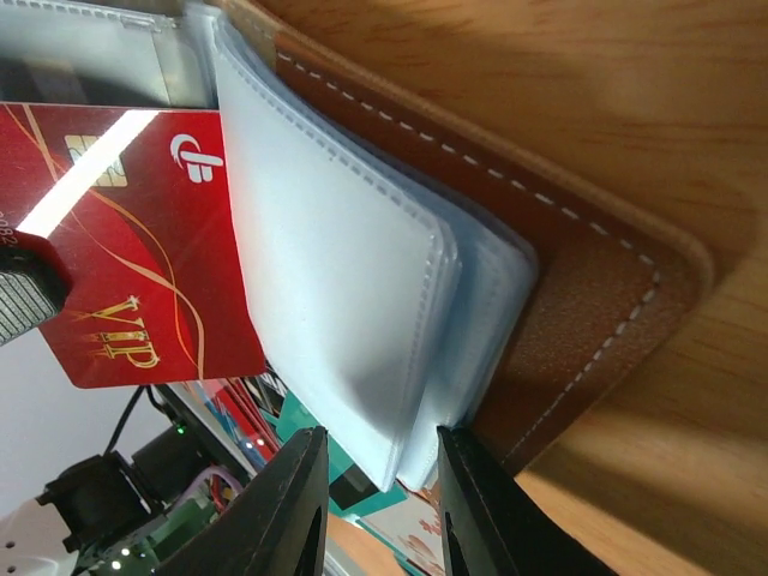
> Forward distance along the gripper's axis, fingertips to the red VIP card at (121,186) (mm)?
22mm
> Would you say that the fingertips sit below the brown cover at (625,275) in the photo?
Yes
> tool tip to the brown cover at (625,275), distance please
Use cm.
6.2cm
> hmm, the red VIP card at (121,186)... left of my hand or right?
Left
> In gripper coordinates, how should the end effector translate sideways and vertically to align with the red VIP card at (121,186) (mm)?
Left by 53mm, up by 49mm
